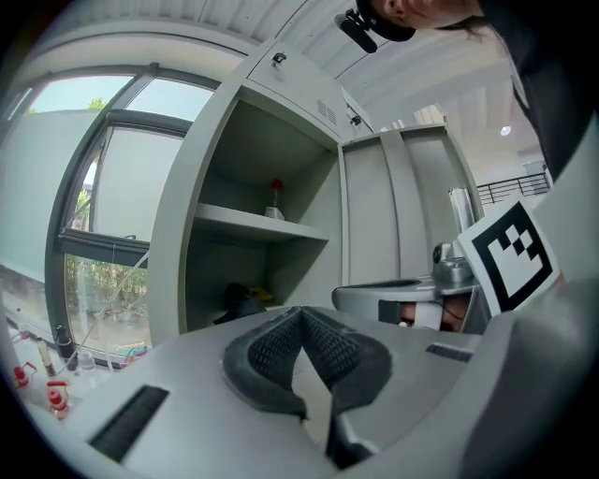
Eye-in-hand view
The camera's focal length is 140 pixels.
**please estimate depth for the spot at (343, 141)
(in meters)**
roughly 0.314 meters

**What's the depth to the spot at (303, 143) in meters?**
roughly 0.313 meters

**Is the spot at (269, 278) nearer than 0.7 meters to the camera or not? Reply YES or NO.**
YES

**which is deeper the spot at (303, 241) or the spot at (188, 218)**
the spot at (303, 241)

**Please tell me whether the spot at (270, 142) or the spot at (197, 152) is farther from the camera.**
the spot at (270, 142)

**Can you estimate how far the spot at (270, 142) is from the spot at (303, 241) in meters?**
roughly 0.278 meters

